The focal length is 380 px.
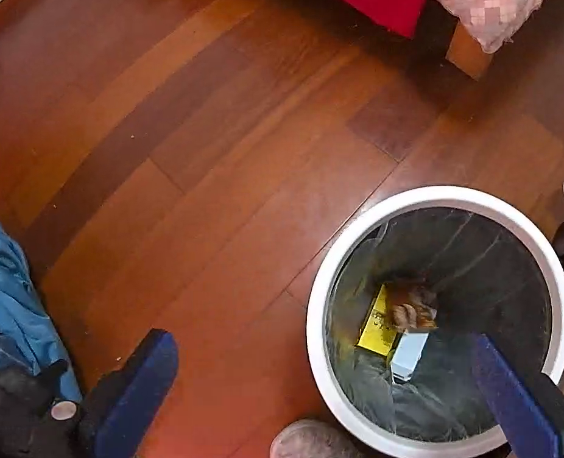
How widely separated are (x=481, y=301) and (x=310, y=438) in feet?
0.97

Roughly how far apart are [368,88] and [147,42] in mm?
532

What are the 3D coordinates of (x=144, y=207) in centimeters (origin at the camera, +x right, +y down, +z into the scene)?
(-25.3, -3.7, 65.0)

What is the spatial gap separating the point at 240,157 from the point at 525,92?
61.6 centimetres

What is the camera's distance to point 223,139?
670 millimetres

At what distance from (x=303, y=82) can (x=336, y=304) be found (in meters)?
0.50

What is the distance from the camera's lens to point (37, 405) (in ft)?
1.28

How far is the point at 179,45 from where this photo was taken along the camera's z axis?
0.75 meters

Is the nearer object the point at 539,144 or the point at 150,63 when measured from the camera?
the point at 539,144

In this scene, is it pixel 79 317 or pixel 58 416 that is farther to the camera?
pixel 79 317

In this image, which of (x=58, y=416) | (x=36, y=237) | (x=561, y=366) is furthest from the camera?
(x=36, y=237)

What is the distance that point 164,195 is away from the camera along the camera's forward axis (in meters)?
0.65

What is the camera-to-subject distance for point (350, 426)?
0.27 metres

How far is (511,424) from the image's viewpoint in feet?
0.24

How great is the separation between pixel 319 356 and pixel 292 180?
0.39 meters

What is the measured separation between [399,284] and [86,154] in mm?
656

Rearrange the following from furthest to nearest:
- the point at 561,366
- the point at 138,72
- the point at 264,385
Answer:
the point at 138,72
the point at 264,385
the point at 561,366

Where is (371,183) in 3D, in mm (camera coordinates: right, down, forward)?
(151, -78, 617)

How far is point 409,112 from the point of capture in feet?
2.12

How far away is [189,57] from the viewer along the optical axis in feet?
2.43

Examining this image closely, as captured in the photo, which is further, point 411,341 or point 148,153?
point 148,153

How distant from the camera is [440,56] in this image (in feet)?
2.22

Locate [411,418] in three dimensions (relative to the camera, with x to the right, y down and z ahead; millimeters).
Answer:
(127, 194, 328)
